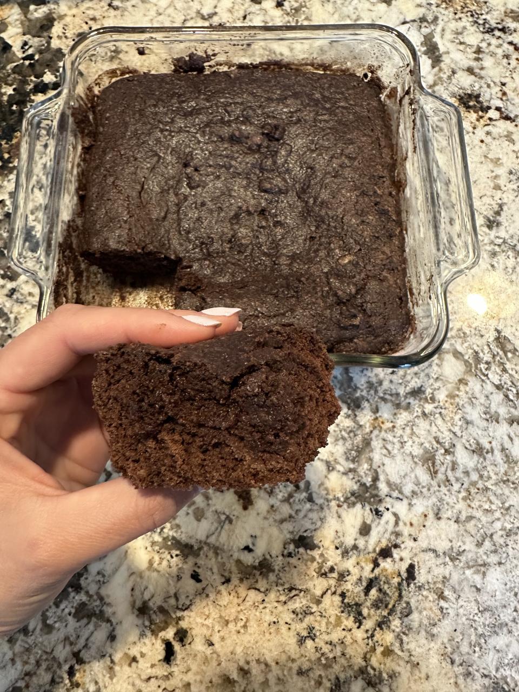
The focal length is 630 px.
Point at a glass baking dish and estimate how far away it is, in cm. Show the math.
Pixel: (303, 48)
Edges: (26, 114), (468, 180)
Span in the image = sqrt((468 - 26)^2 + (180 - 114)^2) = 447 px
Physical span ≈ 26.0 cm
Distance from the camera = focal length * physical span / span in the image = 630 * 26.0 / 447 = 36.6 cm
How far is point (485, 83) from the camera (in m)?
0.44
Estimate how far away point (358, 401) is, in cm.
37.9
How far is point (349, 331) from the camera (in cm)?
34.4
